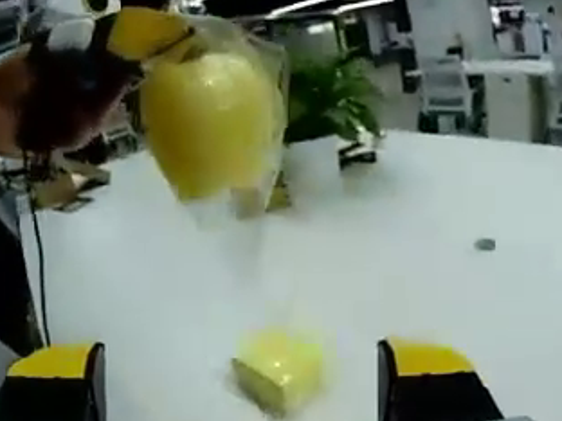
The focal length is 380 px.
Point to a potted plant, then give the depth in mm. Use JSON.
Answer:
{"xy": [335, 96], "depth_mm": 784}

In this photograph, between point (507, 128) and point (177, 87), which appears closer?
point (177, 87)

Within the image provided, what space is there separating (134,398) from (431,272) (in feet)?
1.384

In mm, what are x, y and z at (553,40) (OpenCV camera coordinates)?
(3820, -2171, 3833)

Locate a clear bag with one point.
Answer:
(240,51)

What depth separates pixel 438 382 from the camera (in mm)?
87

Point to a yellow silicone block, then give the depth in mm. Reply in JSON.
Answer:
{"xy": [283, 369], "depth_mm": 349}

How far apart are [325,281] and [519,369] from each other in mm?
307

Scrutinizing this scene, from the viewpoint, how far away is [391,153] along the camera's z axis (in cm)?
105.2

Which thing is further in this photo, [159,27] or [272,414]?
[272,414]

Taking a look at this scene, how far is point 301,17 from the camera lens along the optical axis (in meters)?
5.088

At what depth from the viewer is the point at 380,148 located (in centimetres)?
110.9

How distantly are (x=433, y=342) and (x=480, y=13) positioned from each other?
5.647m

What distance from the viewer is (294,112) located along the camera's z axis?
30.75 inches

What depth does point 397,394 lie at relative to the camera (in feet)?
0.283

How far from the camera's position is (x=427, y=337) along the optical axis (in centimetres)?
40.1

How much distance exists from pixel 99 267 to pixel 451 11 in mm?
5576

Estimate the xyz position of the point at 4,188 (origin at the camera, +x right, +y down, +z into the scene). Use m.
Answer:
(-1.093, -0.069, 1.228)

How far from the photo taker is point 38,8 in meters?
0.217
